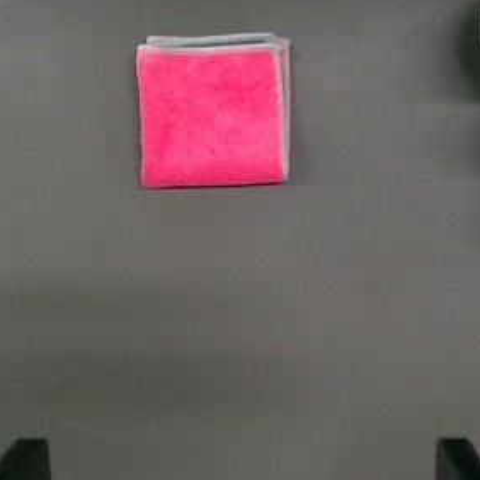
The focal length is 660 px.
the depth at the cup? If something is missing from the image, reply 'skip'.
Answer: skip
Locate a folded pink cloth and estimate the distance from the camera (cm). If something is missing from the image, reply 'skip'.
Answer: (211, 111), 53.0 cm
